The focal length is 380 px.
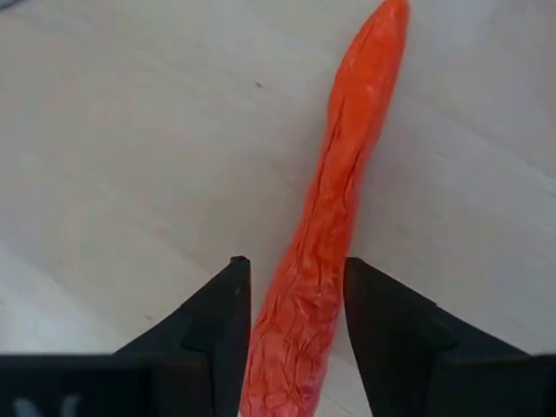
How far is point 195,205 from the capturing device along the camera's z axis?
141 millimetres

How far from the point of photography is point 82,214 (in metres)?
0.154

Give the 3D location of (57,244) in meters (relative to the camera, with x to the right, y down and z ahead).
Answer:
(-0.097, 0.016, 0.159)

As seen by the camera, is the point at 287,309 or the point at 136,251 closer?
the point at 287,309

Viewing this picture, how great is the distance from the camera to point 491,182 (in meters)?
0.117

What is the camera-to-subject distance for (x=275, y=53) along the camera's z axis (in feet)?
0.408

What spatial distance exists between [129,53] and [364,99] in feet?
0.290

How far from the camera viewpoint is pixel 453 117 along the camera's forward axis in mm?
116

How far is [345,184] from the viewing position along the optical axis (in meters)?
0.113

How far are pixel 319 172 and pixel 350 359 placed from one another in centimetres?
7.1

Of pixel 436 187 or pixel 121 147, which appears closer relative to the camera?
pixel 436 187

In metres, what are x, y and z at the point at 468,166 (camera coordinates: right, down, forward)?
(0.059, -0.013, 0.117)

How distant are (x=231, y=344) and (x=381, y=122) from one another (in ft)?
0.259

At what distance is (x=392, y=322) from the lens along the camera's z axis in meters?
0.075

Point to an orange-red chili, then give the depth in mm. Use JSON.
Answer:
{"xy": [339, 198], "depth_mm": 113}

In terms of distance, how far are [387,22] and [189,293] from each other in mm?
118

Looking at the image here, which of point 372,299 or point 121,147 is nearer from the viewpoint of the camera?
point 372,299

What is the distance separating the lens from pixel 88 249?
15.6 centimetres
